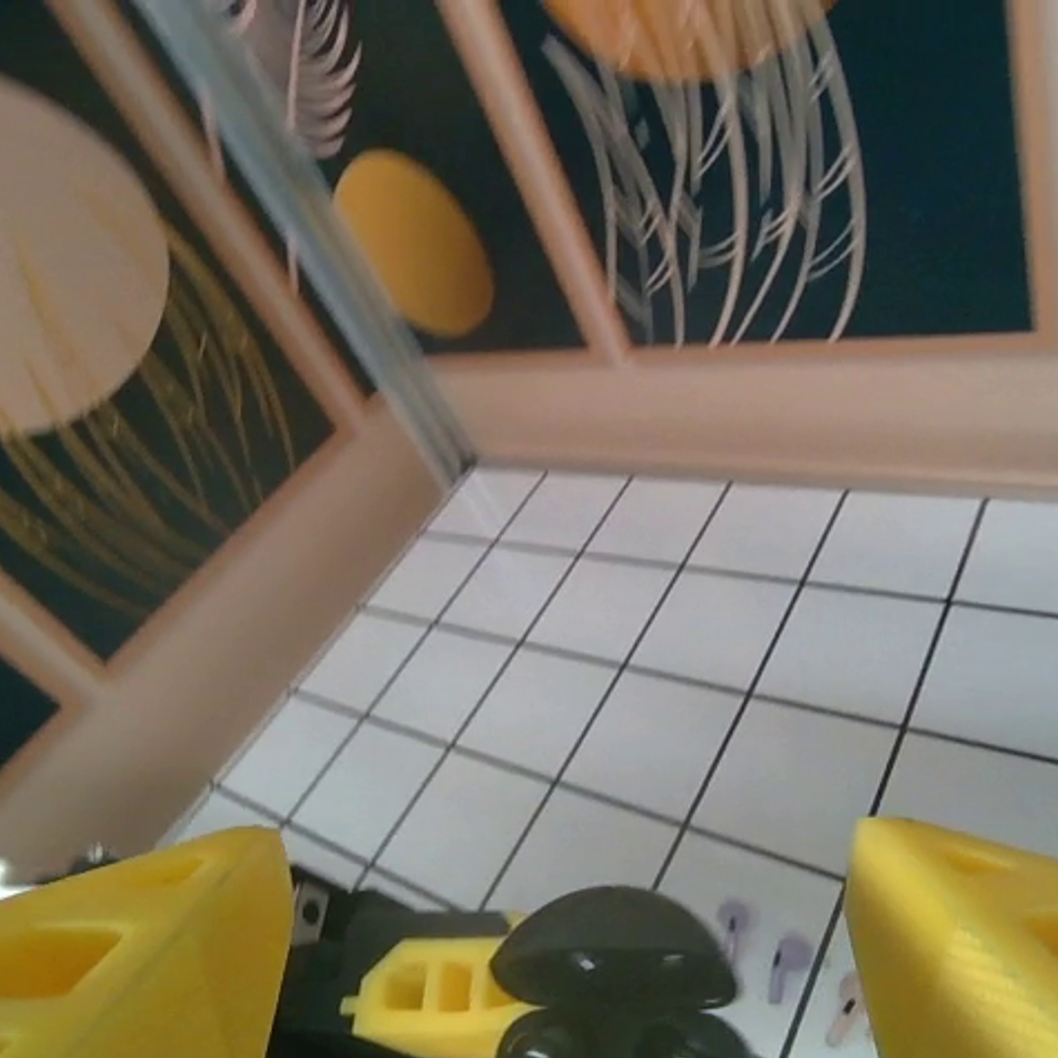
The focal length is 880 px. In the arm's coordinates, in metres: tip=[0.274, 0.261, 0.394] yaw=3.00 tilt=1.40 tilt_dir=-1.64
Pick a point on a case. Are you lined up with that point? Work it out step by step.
Case: at (620, 994)
Spot straight below the gripper: below the image
Error right in the image ~ -0.023 m
Error up in the image ~ 0.027 m
Image right, in the arm's axes = (cos(yaw), sin(yaw)) = (cos(3.00), sin(3.00)) = (-0.990, 0.141)
Image up, in the arm's axes = (-sin(yaw), cos(yaw)) = (-0.141, -0.990)
Move = error right * image right + error up * image up = -0.023 * (-0.990, 0.141) + 0.027 * (-0.141, -0.990) = (0.019, -0.030) m
New position = tip + move = (0.274, 0.261) + (0.019, -0.030) = (0.293, 0.231) m
Length of the move = sqrt(0.019**2 + (-0.030)**2) = 0.036 m
Lined up (within 0.02 m)? 0.036 >= 0.02, so no
